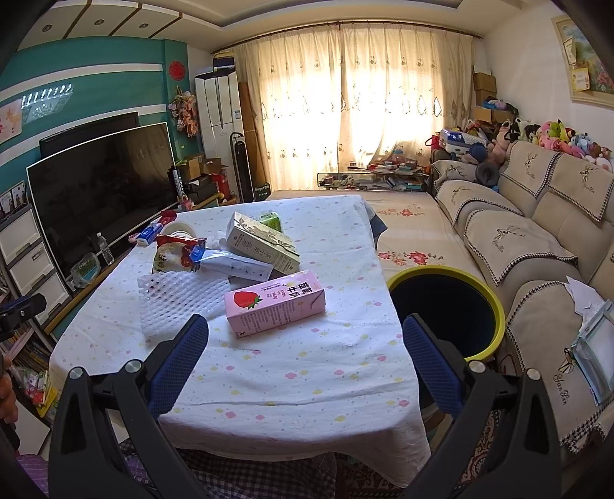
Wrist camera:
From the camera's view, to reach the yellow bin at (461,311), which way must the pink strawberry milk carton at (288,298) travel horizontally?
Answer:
right
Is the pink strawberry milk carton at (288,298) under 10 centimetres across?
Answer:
yep
